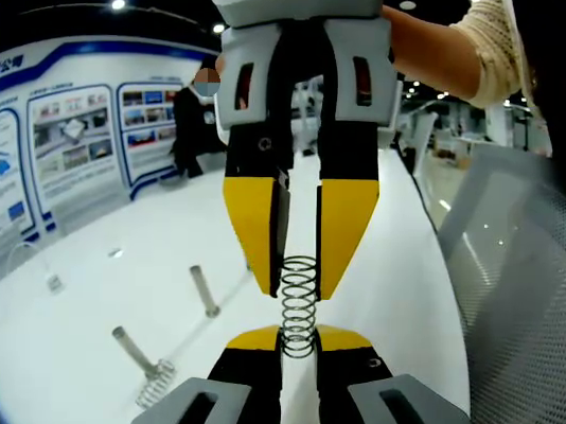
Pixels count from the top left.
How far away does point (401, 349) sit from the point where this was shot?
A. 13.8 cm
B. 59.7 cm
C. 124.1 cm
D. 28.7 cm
A. 13.8 cm
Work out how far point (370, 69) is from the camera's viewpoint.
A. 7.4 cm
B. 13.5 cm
A. 7.4 cm
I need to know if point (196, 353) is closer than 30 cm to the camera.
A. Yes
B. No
A. Yes
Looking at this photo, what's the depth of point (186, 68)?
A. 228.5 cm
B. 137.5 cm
A. 228.5 cm
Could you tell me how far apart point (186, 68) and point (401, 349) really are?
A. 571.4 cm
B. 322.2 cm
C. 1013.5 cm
B. 322.2 cm
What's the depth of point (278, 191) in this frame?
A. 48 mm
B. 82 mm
B. 82 mm
